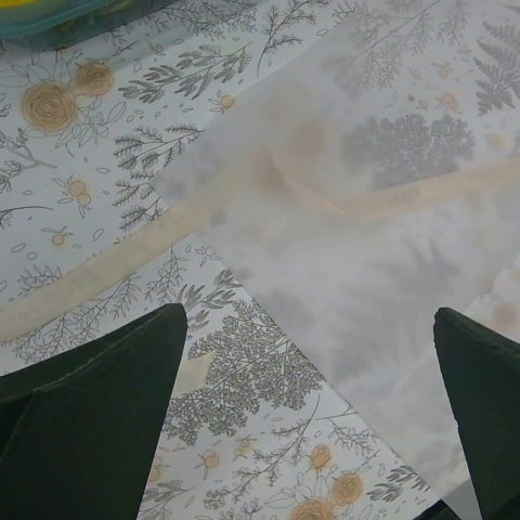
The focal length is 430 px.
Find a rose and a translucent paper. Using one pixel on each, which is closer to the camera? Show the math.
Rose: pixel (50, 108), depth ≈ 32.7 cm
Translucent paper: pixel (476, 172), depth ≈ 39.9 cm
Compare the depths: 32.7 < 39.9
Closer: rose
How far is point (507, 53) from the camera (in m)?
0.405
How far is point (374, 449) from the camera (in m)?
0.380
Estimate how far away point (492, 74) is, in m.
0.402
